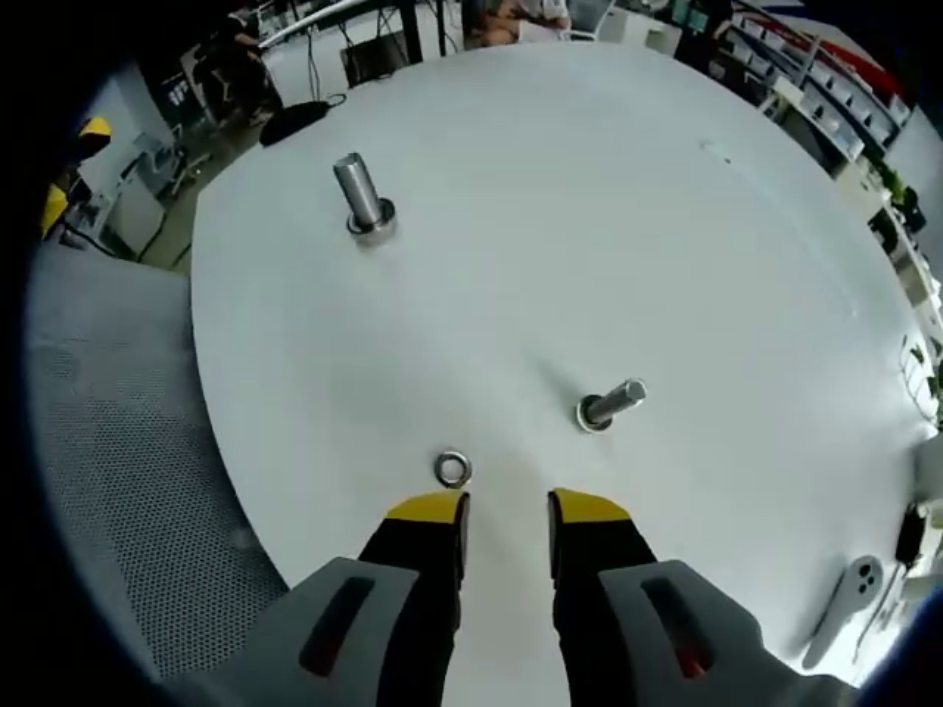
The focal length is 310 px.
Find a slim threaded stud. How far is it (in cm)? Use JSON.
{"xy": [610, 402], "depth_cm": 11.7}
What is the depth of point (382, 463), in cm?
14.8
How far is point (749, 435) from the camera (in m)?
0.15
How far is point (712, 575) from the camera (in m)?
0.12
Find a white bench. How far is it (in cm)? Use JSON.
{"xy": [619, 221], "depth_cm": 20.1}
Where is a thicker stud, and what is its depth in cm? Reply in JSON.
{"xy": [358, 192], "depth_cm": 15.4}
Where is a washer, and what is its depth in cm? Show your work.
Position in the image: (451, 470)
Endpoints: (433, 469), (472, 469)
Span in pixels = 472 − 433 = 39 px
Real span ≈ 1.9 cm
Depth = focal length × real span / span in pixels = 310 × 1.9 / 39 = 15.1 cm
